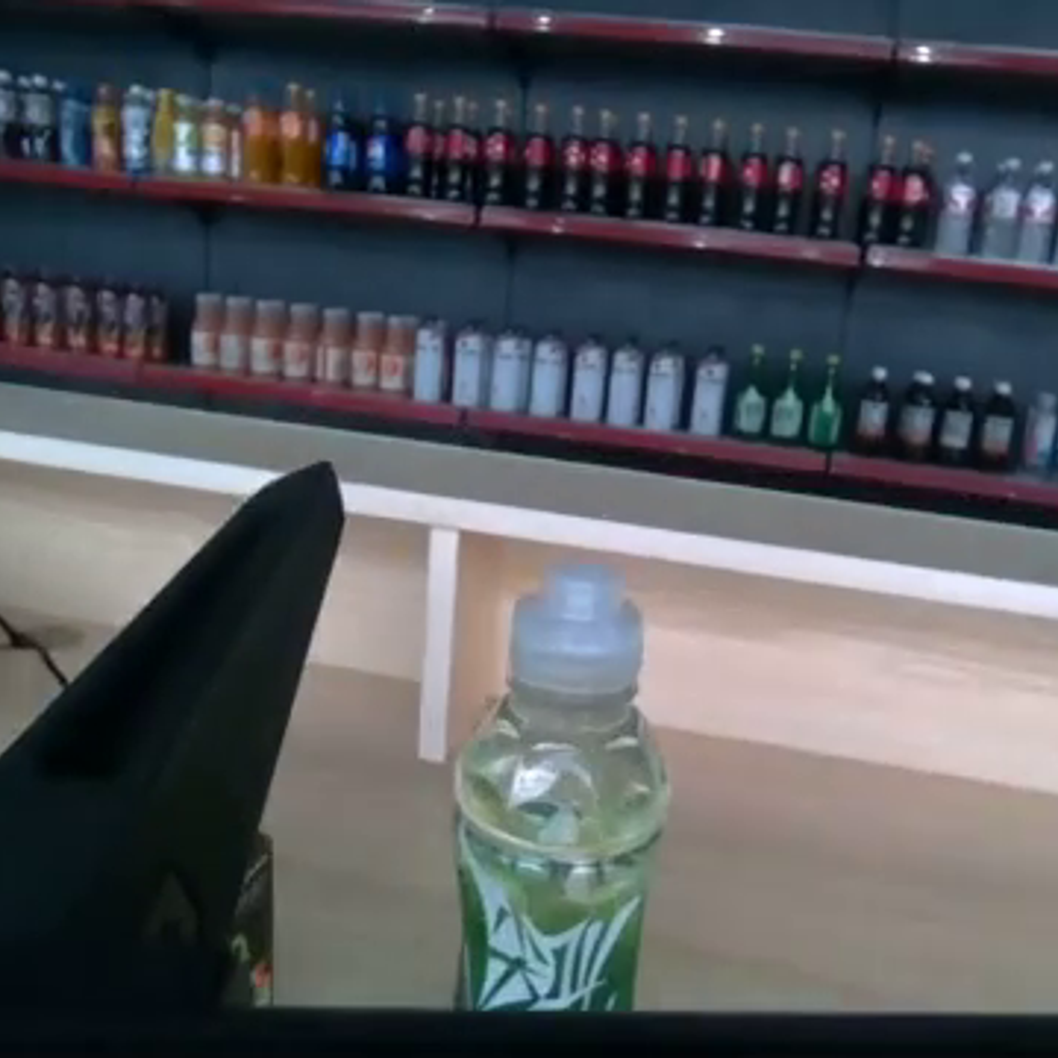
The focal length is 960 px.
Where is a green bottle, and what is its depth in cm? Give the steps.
Pixel: (556, 794)
Edges: (454, 787), (668, 787)
Size in the image = 668 − 454 = 214 px
Real size ≈ 5.6 cm
Distance = focal length × real size / size in the image = 960 × 5.6 / 214 = 25.1 cm
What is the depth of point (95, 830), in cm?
6.8
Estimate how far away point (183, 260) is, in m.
2.39
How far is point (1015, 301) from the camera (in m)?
2.06
